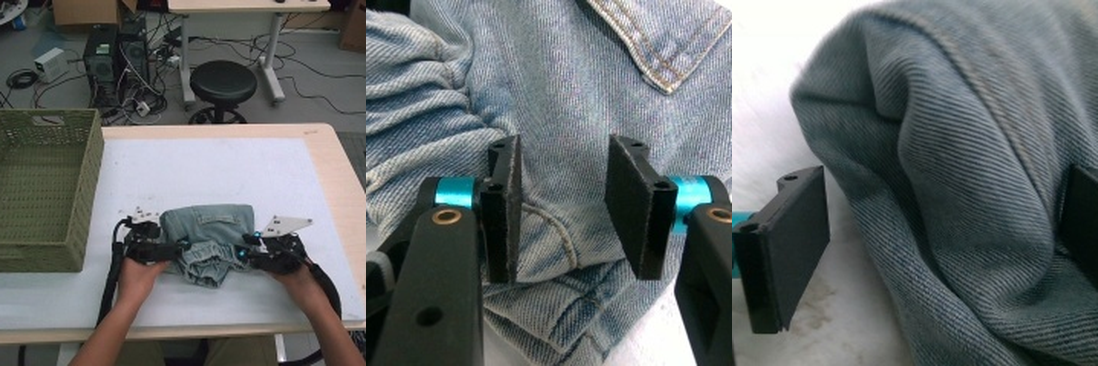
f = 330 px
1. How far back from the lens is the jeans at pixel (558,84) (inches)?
4.7 inches.
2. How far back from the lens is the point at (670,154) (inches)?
4.5 inches.
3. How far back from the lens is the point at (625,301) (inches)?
4.2 inches.
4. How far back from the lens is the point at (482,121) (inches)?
4.8 inches.
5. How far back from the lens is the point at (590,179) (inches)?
4.7 inches.
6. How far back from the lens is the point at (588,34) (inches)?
4.9 inches.
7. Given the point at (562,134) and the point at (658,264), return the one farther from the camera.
The point at (562,134).
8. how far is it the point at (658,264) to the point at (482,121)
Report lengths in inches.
3.0 inches.
